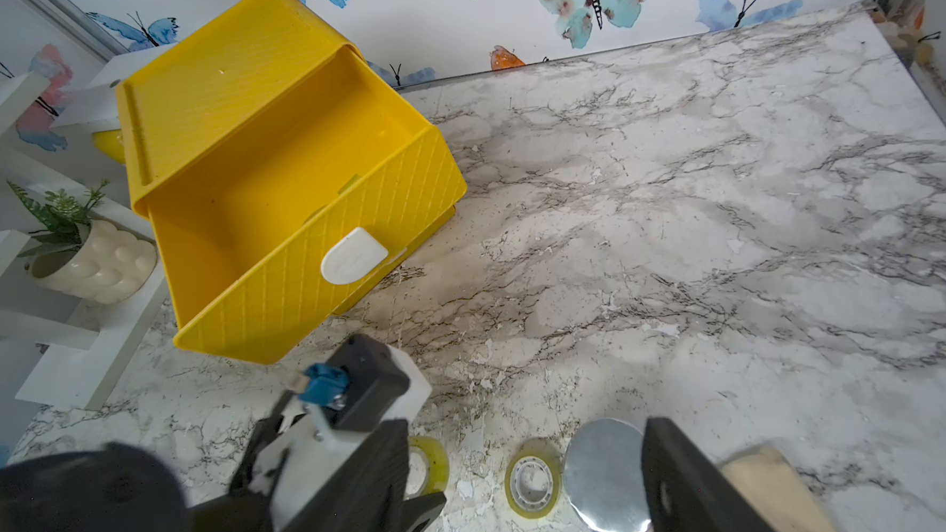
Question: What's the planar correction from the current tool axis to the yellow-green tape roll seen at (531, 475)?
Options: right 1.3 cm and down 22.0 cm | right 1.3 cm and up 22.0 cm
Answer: right 1.3 cm and down 22.0 cm

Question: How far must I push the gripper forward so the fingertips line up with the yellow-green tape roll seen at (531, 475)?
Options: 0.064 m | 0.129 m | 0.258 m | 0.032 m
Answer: 0.129 m

